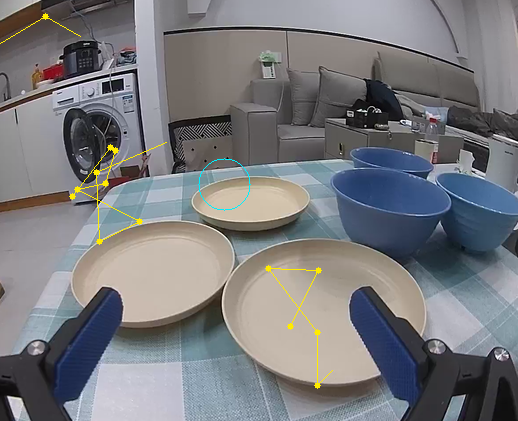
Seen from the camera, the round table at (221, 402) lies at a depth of 16 cm.
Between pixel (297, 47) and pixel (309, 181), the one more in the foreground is pixel (309, 181).
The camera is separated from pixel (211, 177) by 65 cm.
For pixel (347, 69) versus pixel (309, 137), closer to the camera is pixel (309, 137).
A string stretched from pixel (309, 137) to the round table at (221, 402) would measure 161 cm.
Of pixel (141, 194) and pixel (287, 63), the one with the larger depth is pixel (287, 63).
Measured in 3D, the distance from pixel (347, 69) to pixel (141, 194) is 236 cm.
